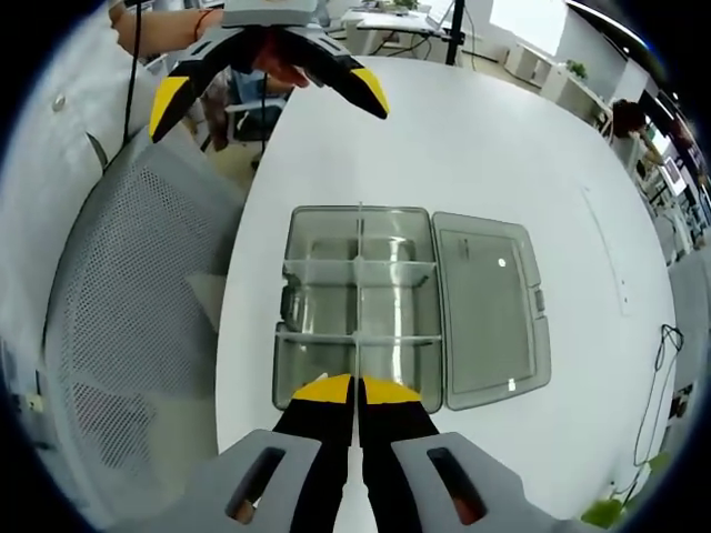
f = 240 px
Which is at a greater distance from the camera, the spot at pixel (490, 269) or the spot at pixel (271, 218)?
The spot at pixel (271, 218)
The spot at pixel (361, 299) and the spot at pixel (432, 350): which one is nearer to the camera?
The spot at pixel (432, 350)
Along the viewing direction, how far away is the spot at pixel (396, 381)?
17.9 cm
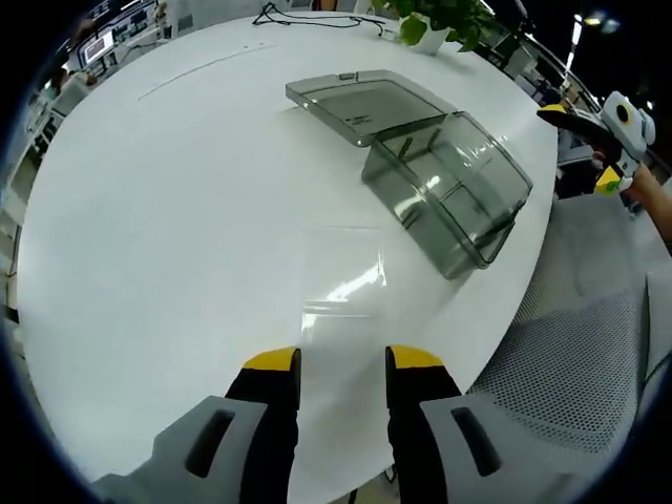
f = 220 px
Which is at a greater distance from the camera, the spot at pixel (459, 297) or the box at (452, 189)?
The box at (452, 189)
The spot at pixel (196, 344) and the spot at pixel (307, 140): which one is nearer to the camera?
The spot at pixel (196, 344)
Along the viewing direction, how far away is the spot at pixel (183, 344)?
10.8 cm
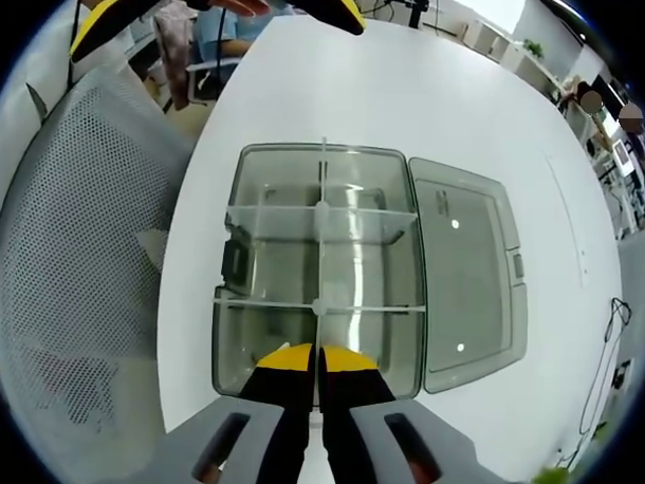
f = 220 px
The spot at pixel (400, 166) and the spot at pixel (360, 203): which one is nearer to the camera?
The spot at pixel (400, 166)
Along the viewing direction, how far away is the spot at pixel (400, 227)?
13.8 cm
